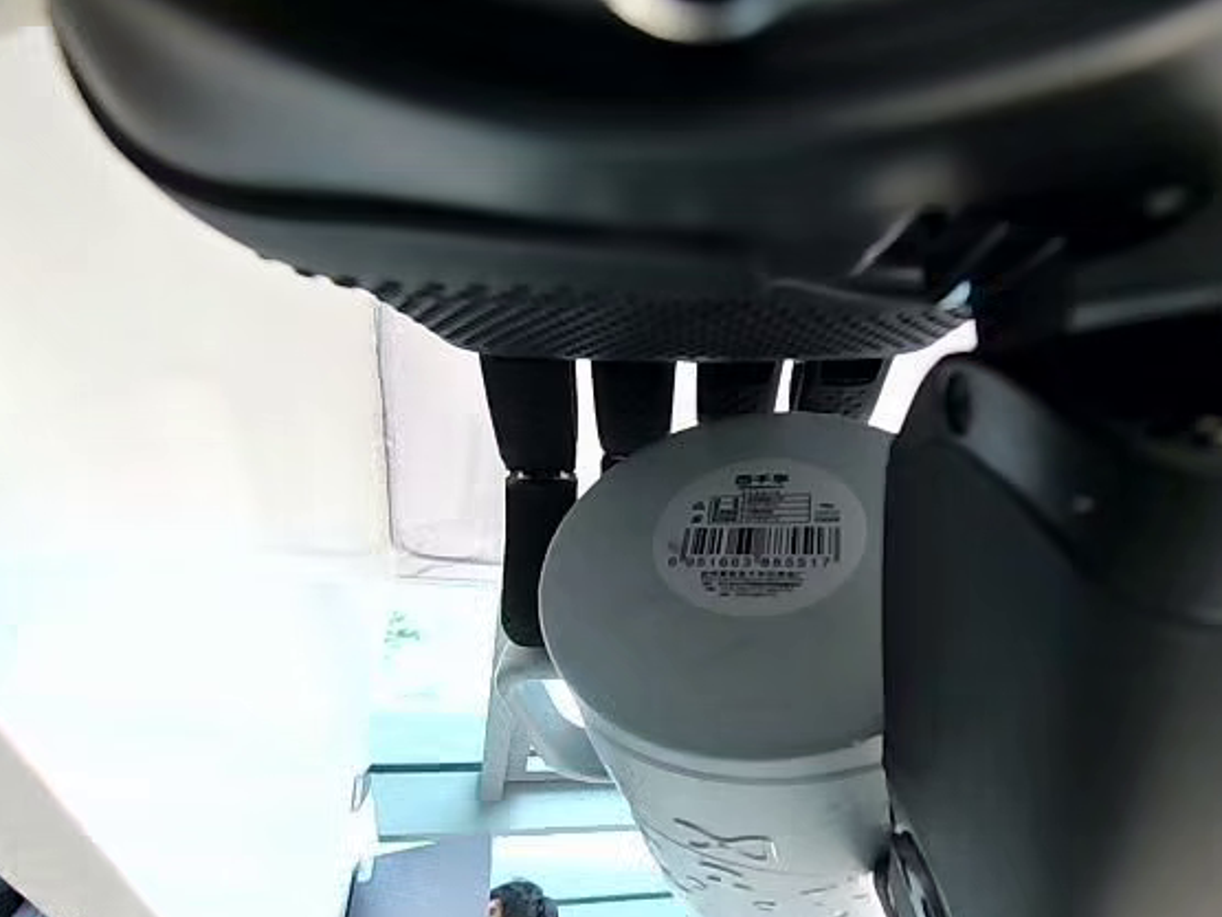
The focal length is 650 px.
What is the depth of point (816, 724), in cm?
7.3
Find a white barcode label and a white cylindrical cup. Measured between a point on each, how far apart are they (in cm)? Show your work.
White barcode label: pixel (761, 539), depth ≈ 9.2 cm
White cylindrical cup: pixel (711, 579), depth ≈ 9.0 cm
Difference in the image plane ≈ 0.9 cm
Depth difference = 9.2 − 9.0 = 0.2 cm
Distance = √(difference in the image plane² + depth difference²) = √(0.9² + 0.2²) = 0.9 cm
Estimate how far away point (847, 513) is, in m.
0.09
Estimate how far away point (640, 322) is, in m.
0.07
